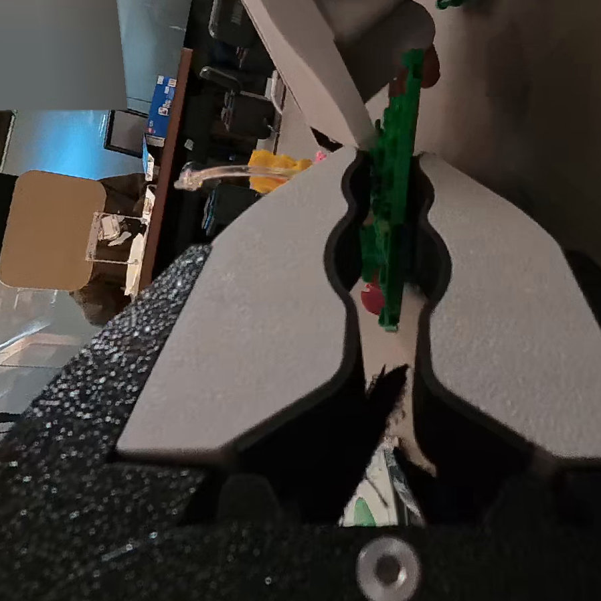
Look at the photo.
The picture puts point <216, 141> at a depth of 199 cm.
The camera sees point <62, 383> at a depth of 8 cm.
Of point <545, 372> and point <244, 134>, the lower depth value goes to point <545, 372>.
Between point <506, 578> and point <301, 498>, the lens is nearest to point <506, 578>.
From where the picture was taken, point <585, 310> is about 8 cm away.
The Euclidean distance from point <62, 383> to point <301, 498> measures 11 cm.
